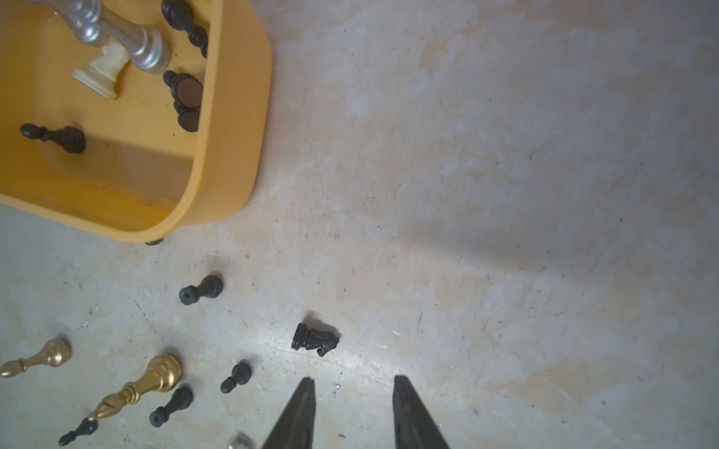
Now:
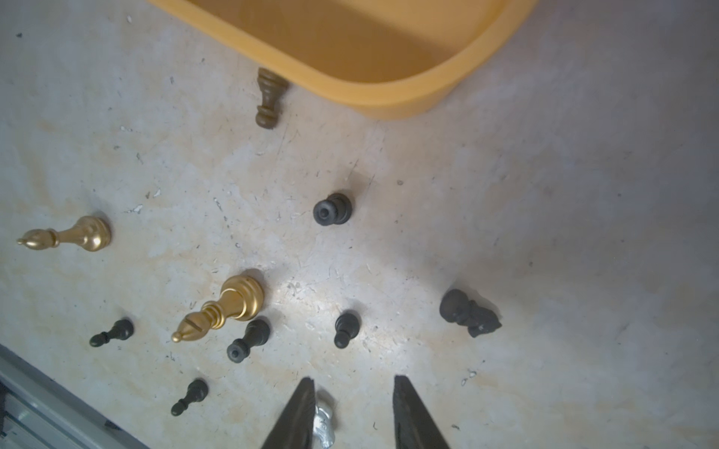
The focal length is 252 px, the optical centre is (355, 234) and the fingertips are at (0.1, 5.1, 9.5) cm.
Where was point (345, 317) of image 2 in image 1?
[237, 367]
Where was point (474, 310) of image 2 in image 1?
[312, 336]
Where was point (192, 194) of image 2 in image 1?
[119, 302]
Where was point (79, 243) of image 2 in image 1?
[45, 363]
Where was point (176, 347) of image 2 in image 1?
[130, 429]
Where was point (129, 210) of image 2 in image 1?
[80, 327]
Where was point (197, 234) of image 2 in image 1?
[128, 331]
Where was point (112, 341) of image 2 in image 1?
[80, 438]
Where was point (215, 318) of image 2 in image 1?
[130, 395]
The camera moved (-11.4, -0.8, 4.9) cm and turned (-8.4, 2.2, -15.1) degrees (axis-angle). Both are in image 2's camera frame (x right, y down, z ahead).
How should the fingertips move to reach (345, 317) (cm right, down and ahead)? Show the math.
Match in image 1: (237, 367)
Lens distortion: small
With the camera's turn undone = (237, 367) rotated by (8.4, -2.2, 15.1) degrees = (207, 291)
Parallax in x = 207 - 345 = -138 px
Pixels from centre = 207 - 355 = -148 px
Depth = (focal length · move right - pixels from centre · move ahead) / parallax = (252 · (-11.4) - (-148) · 4.9) / (-138) = (-2872.8 - (-725.2)) / (-138) = -2147.6 / (-138) = 15.6 cm
Right of the camera ≈ -0.6 cm
Down from the camera ≈ 4.8 cm
From the fingertips = (right, down, depth) - fingertips = (-0.6, 4.8, 15.6) - (0.1, 5.1, 9.5) = (-0.7, -0.3, 6.1) cm
Between the fingers? no
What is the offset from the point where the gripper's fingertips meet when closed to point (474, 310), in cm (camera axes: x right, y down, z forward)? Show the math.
Match in image 1: (312, 336)
Lens distortion: small
With the camera's turn undone = (312, 336) rotated by (8.4, -2.2, 15.1) degrees = (285, 281)
Parallax in x = 285 - 474 = -189 px
Pixels from centre = 285 - 355 = -70 px
Depth = (focal length · move right - pixels from centre · move ahead) / parallax = (252 · (-11.4) - (-70) · 4.9) / (-189) = (-2872.8 - (-343)) / (-189) = -2529.8 / (-189) = 13.4 cm
Right of the camera ≈ 6.3 cm
Down from the camera ≈ 3.8 cm
From the fingertips = (right, down, depth) - fingertips = (6.3, 3.8, 13.4) - (0.1, 5.1, 9.5) = (6.2, -1.3, 3.9) cm
Between the fingers? no
